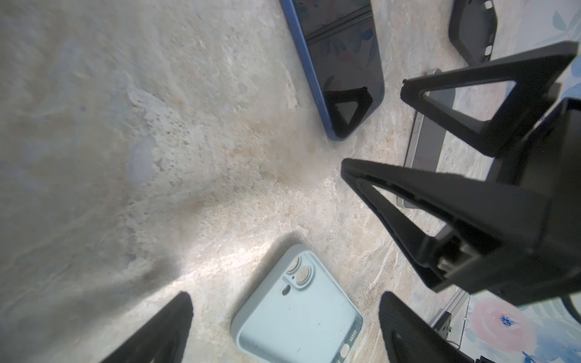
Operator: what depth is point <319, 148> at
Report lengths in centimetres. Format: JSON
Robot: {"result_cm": 15.0}
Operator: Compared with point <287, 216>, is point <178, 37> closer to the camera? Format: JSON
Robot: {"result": true}
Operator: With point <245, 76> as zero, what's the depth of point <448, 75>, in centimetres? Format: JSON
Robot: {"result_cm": 2.5}
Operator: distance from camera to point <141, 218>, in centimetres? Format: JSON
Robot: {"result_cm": 9.3}
